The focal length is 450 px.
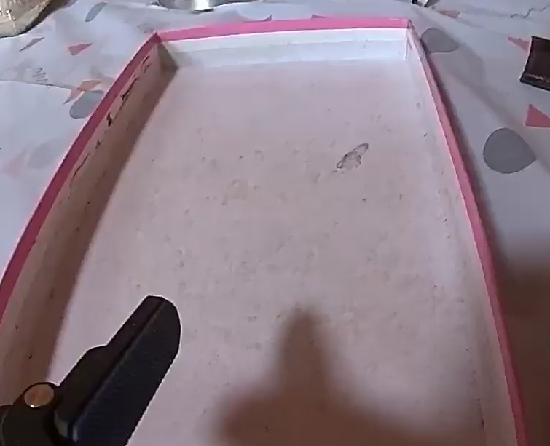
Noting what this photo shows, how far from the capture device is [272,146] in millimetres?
241

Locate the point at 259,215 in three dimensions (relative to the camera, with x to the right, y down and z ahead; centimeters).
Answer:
(-0.7, -0.3, 20.9)

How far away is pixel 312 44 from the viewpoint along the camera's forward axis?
0.956 ft

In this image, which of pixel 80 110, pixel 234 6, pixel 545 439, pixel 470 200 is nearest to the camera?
pixel 545 439

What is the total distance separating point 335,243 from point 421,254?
0.122ft

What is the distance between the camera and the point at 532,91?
26.2 cm

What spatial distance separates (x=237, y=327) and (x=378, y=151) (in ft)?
0.387

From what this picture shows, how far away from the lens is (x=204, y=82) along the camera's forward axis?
0.296 metres

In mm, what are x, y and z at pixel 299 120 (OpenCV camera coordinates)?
(14, -59, 254)

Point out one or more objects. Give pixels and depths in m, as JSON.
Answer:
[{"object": "pink-rimmed shallow tray", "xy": [465, 201], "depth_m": 0.163}]

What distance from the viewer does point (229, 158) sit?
0.239 m

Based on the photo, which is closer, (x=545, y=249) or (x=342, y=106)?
(x=545, y=249)

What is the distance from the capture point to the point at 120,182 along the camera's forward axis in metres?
0.238

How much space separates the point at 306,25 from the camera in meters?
0.289

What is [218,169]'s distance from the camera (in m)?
0.234

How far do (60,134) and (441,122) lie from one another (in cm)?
24.8

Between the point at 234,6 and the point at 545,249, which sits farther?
the point at 234,6

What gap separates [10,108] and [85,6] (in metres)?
0.207
